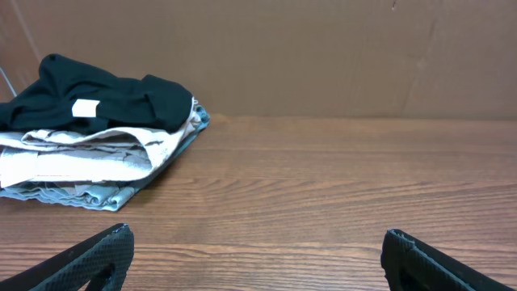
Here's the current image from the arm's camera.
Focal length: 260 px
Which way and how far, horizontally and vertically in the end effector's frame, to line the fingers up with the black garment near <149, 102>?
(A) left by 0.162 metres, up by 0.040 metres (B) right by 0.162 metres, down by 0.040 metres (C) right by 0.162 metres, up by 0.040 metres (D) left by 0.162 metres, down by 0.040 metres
D
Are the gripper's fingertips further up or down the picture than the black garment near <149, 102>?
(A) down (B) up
A
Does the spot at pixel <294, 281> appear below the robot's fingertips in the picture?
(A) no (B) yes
B
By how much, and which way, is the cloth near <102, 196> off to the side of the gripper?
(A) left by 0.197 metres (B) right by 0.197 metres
A
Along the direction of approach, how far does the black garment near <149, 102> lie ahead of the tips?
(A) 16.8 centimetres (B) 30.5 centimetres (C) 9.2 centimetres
B
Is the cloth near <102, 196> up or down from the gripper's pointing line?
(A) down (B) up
A
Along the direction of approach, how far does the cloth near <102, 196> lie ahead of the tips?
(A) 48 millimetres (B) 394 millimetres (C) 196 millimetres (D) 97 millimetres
C
